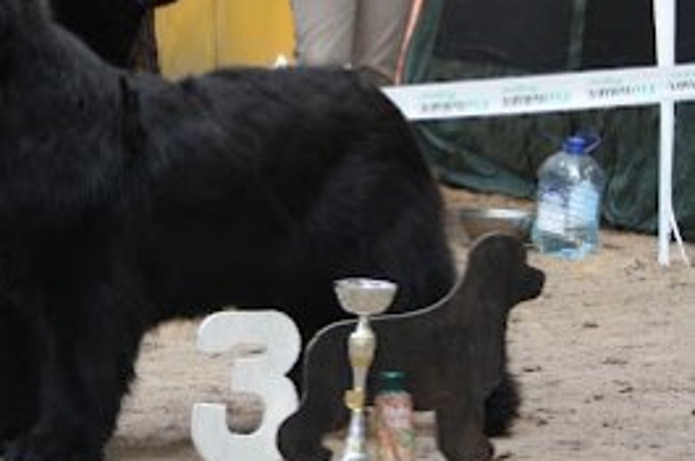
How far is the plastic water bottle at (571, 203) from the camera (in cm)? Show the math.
Opposite edges: (575, 133), (563, 258)
Physical size ~ 39.6 cm
Size in the image = sqrt((575 - 563)**2 + (258 - 133)**2) = 126 px
Focal length ~ 2680 px
Distance from the camera = focal length * physical size / size in the image = 2680 * 39.6 / 126 = 842.3 cm
